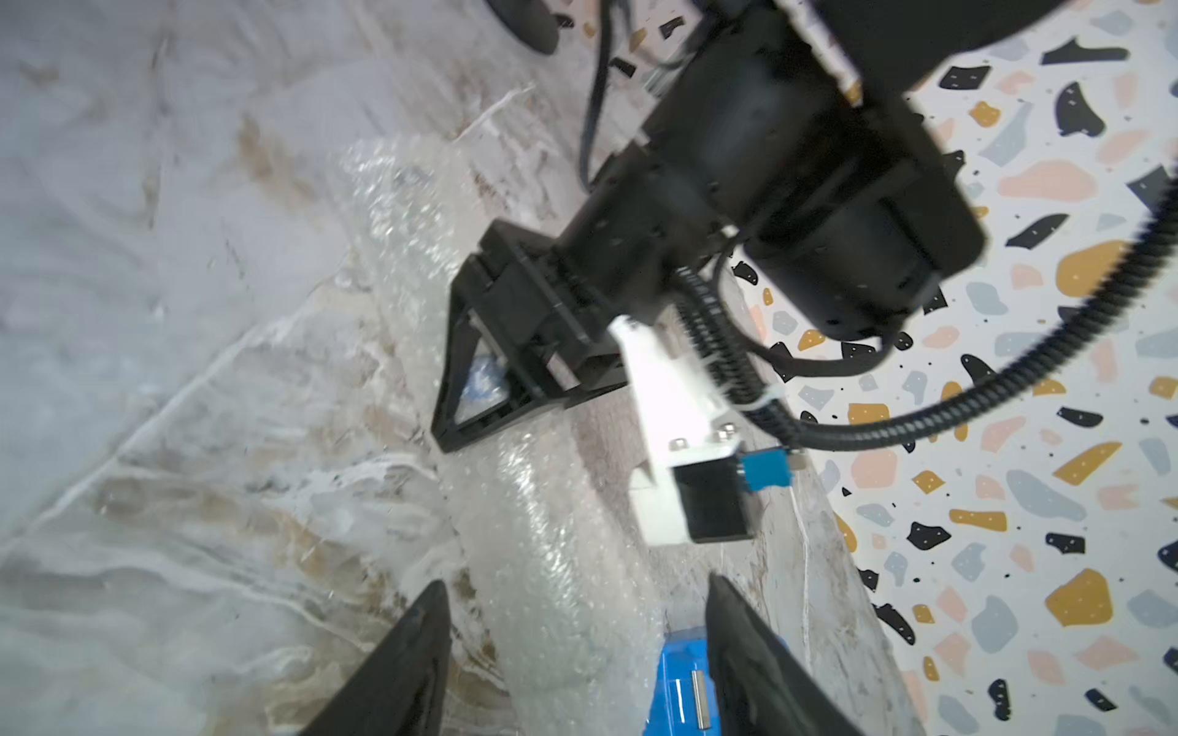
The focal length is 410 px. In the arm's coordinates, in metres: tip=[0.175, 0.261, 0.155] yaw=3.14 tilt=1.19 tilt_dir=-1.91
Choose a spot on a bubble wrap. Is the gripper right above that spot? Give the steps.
Bubble wrap: pixel (570, 601)
Spot straight below the gripper: (382, 632)
Offset right in the picture ≈ 0.056 m
Offset up in the picture ≈ 0.010 m
Picture right, in the arm's axes = (cos(yaw), sin(yaw)) = (cos(3.14), sin(3.14)) = (-1.000, 0.002)
Picture up, in the arm's axes = (-sin(yaw), cos(yaw)) = (-0.002, -1.000)
Move = offset right × picture right + offset up × picture up = 0.056 × (-1.000, 0.002) + 0.010 × (-0.002, -1.000) = (-0.056, -0.010) m
New position = tip + move = (0.175, 0.261) + (-0.056, -0.010) = (0.119, 0.251) m
Length of the move = √((-0.056)² + (-0.010)²) = 0.057 m
Lined up (within 0.02 m)? 0.057 ≥ 0.02, so no
